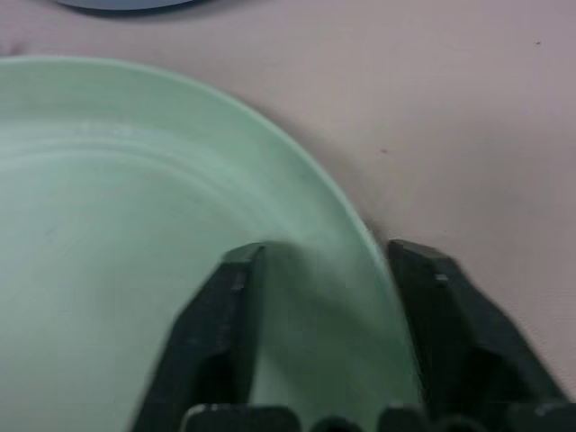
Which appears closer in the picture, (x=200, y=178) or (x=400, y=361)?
(x=400, y=361)

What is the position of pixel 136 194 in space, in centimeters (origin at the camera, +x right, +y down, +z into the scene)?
(-4.8, -0.7, 11.5)

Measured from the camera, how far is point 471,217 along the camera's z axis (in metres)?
0.109

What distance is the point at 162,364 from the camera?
6.2 centimetres

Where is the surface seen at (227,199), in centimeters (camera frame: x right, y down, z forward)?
(-1.8, -0.5, 11.4)

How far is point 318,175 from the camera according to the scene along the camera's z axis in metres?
0.103

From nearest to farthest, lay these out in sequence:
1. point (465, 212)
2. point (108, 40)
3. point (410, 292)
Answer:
point (410, 292) < point (465, 212) < point (108, 40)

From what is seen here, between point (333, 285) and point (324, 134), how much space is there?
0.052 metres

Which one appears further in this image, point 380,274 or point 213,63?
point 213,63

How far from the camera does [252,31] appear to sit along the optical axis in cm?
13.9

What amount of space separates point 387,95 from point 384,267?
67 millimetres

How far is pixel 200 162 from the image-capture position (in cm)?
11.4

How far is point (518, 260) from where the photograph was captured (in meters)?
0.104

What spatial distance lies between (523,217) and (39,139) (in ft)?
0.524

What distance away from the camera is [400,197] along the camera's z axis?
111mm

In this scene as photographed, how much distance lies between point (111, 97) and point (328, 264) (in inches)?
3.41

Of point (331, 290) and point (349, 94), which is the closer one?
point (331, 290)

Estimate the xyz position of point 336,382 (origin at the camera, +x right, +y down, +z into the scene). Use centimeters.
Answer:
(1.4, 4.4, 9.3)

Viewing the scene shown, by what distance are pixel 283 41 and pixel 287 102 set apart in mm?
31

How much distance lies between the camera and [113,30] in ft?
0.455

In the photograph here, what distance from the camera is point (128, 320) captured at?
103mm

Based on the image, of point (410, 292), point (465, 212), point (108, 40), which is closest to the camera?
point (410, 292)

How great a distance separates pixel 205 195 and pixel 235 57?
5.7 centimetres
